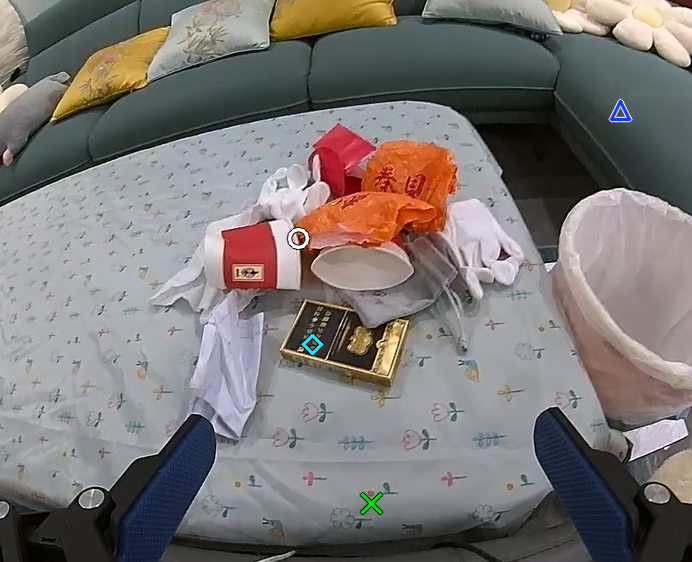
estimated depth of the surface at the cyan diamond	31 cm
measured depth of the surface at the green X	23 cm
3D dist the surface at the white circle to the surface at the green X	23 cm
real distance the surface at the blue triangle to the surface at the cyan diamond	84 cm
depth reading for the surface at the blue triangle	65 cm
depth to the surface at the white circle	35 cm
